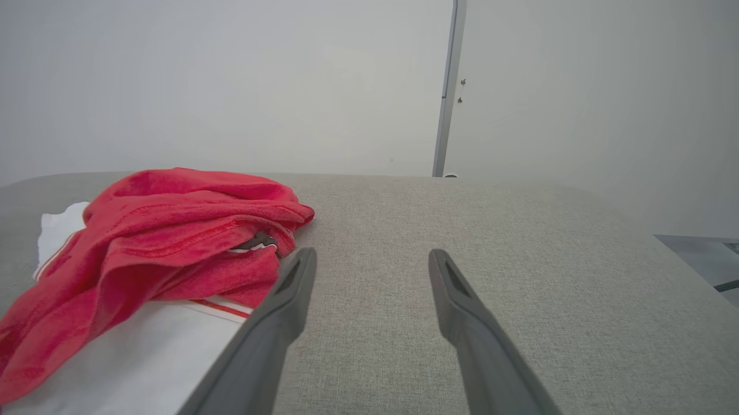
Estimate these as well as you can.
Which is nearest the camera out of the spot at (417, 210) and the spot at (232, 359)?
Answer: spot at (232, 359)
Which has the larger distance to the camera, the spot at (350, 191) or the spot at (62, 162)?
Answer: spot at (62, 162)
Distance of the spot at (456, 158) relative to the spot at (62, 162), in centimetres? Digits only.
Answer: 103.4
